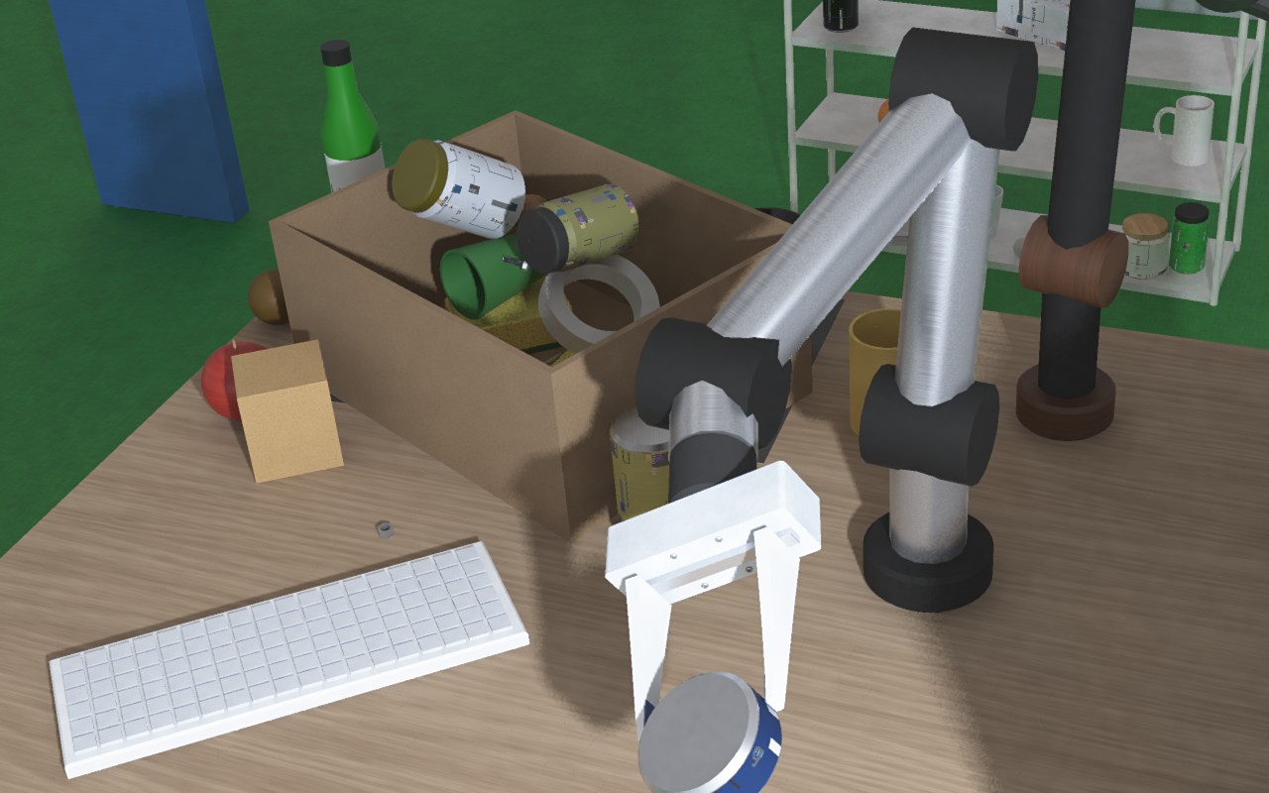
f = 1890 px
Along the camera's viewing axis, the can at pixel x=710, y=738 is 1.10 metres out.
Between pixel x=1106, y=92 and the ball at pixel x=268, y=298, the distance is 0.85 metres.
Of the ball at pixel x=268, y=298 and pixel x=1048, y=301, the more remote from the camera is the ball at pixel x=268, y=298.
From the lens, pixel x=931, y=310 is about 1.38 metres away.
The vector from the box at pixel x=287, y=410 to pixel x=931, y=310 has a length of 0.60 metres.
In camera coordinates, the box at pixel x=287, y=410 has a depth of 1.66 metres.
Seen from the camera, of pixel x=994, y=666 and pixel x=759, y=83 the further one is pixel x=759, y=83.
